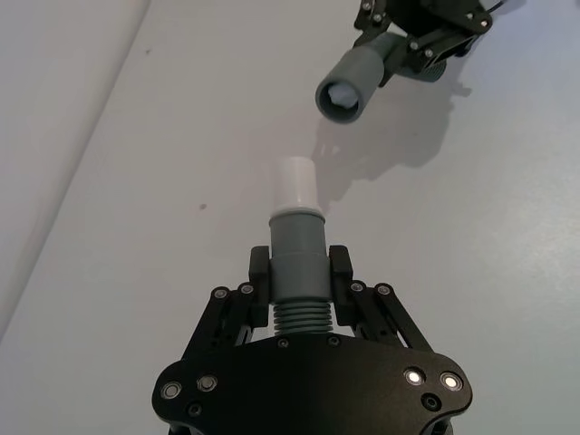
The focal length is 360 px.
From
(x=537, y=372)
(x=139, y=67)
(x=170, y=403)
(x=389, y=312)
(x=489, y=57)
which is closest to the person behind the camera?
(x=170, y=403)

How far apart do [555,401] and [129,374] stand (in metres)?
0.27

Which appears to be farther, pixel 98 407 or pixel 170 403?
pixel 98 407

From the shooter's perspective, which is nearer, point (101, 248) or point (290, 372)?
point (290, 372)

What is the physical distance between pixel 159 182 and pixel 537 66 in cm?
33.6

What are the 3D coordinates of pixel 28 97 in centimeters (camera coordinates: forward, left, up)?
(40.2, 29.7, 13.9)

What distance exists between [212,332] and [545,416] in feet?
0.62

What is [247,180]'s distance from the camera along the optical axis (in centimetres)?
31.4

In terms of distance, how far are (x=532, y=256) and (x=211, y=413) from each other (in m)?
0.22

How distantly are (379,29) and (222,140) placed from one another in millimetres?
176

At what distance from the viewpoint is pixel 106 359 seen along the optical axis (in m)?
0.28

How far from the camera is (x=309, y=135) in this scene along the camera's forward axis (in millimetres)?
313

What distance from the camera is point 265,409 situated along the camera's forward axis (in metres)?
0.09

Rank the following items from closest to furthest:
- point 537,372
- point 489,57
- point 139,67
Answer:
point 537,372, point 489,57, point 139,67

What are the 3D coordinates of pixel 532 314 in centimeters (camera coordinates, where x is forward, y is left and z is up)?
(21.1, -14.6, -5.7)

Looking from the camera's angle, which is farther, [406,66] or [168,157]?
[168,157]

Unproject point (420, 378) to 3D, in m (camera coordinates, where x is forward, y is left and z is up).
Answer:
(0.104, -0.038, -0.047)

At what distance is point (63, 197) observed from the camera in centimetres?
38.4

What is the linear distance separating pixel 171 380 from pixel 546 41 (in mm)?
350

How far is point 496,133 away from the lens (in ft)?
0.87

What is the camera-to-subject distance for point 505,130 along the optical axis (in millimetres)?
263

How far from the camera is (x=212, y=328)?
0.443 ft

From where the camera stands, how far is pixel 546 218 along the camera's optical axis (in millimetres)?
230
